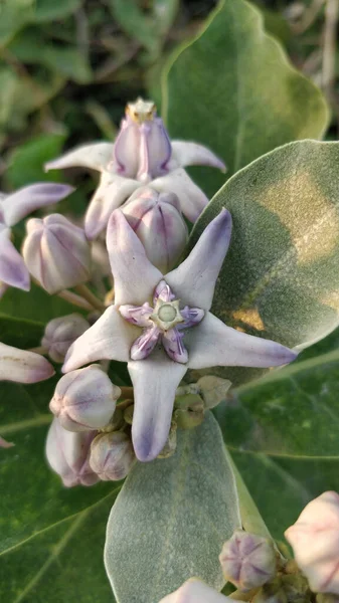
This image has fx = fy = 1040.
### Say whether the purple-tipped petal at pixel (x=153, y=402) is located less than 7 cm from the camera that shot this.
No

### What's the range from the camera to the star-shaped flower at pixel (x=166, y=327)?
18.2 cm

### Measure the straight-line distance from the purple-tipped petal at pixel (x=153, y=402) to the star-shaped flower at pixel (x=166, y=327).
1.5 cm

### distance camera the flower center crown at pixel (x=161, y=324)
18.2 cm

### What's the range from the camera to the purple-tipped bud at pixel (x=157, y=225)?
18.8 cm

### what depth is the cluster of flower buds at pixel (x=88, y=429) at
18.5 cm

